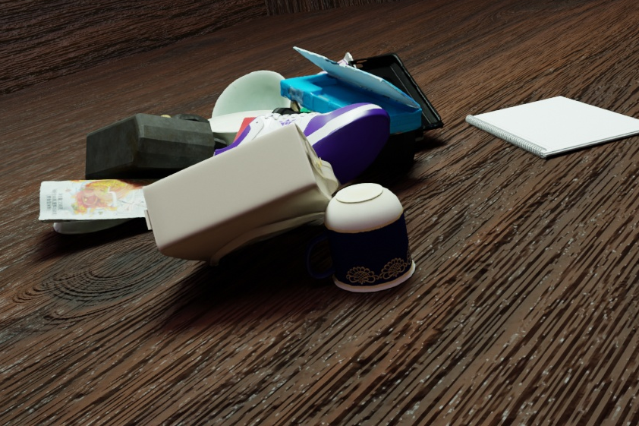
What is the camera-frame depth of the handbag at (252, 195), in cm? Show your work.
Edges: (153, 238), (330, 164)
Physical size parallel to the image plane ≈ 21.4 cm
Size in pixels = √((330 - 153)² + (238 - 164)²) = 192 px
Focal length ≈ 700 px
Depth = focal length × physical size / size in pixels = 700 × 21.4 / 192 = 78.0 cm
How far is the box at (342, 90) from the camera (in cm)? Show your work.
Edges: (280, 81), (421, 121)
Physical size parallel to the image plane ≈ 21.0 cm
Size in pixels = √((421 - 280)² + (121 - 81)²) = 147 px
Depth = focal length × physical size / size in pixels = 700 × 21.0 / 147 = 100.0 cm
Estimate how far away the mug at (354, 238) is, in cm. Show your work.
Edges: (362, 183), (362, 293)
Physical size parallel to the image plane ≈ 11.2 cm
Size in pixels = 293 - 183 = 110 px
Depth = focal length × physical size / size in pixels = 700 × 11.2 / 110 = 71.3 cm
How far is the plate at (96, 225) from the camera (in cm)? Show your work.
Edges: (53, 223), (130, 220)
Physical size parallel to the image plane ≈ 12.0 cm
Size in pixels = √((130 - 53)² + (223 - 220)²) = 77 px
Depth = focal length × physical size / size in pixels = 700 × 12.0 / 77 = 109.1 cm
